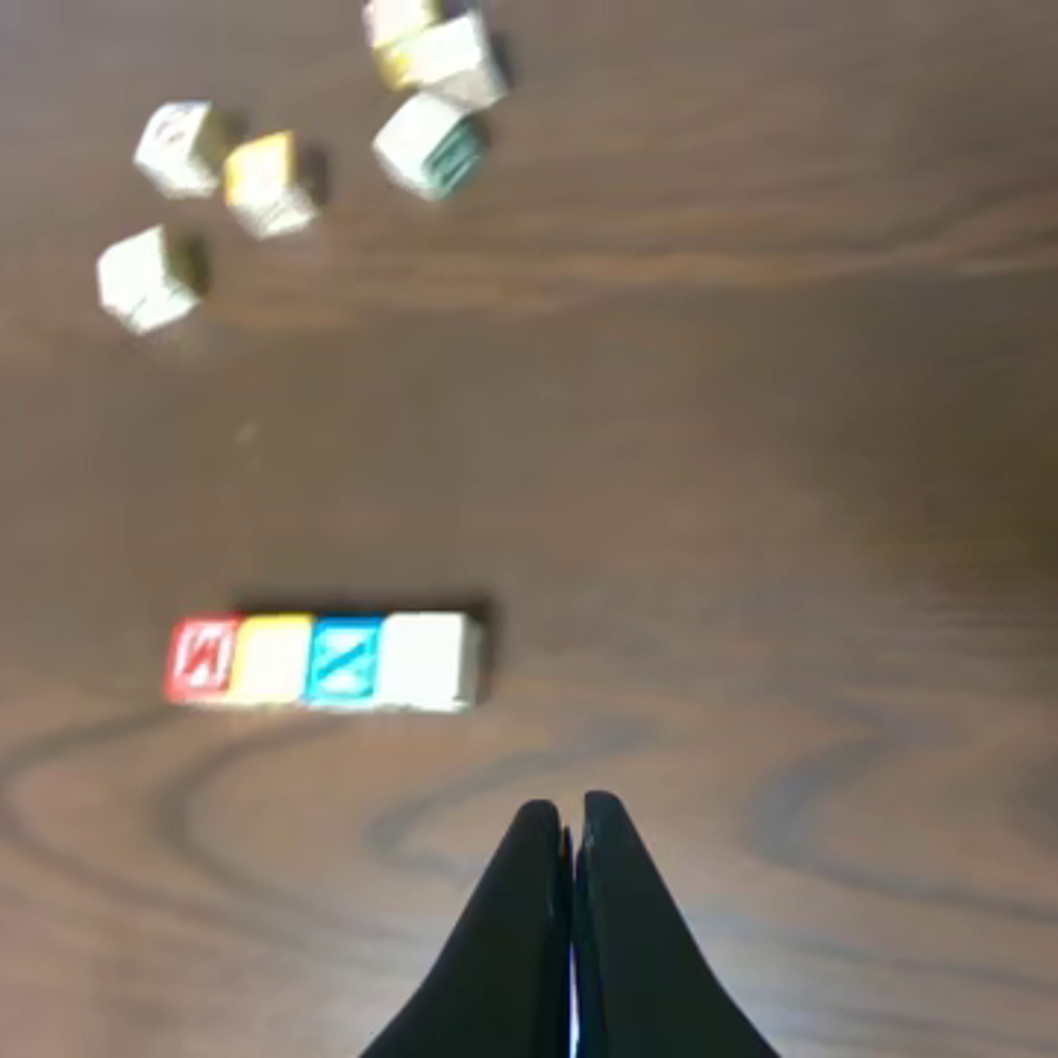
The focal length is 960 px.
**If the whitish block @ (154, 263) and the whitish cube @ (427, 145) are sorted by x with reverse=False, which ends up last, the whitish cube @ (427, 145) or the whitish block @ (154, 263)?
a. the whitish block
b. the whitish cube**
b. the whitish cube

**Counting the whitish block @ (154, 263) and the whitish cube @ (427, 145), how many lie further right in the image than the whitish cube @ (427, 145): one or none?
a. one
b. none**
b. none

